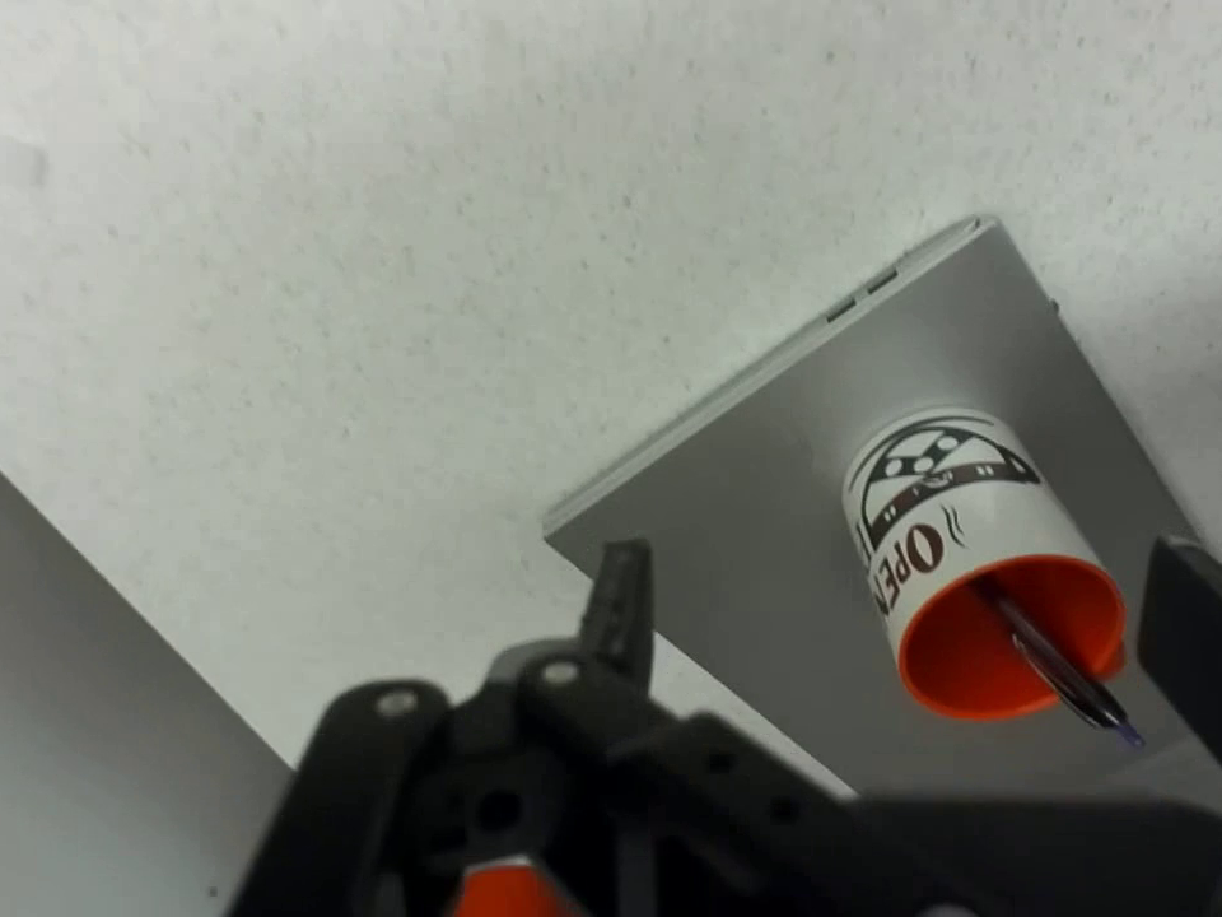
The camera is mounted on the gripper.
Judging by the image, how wide do you think the cup is? [cm] Reply in plain English.
About 7.6 cm, judging by the image.
What's the physical length of the cup? [cm] Reply in plain English.
About 12.3 cm.
Camera-to-cup range? [cm] Reply in plain English.
The depth is 33.5 cm.
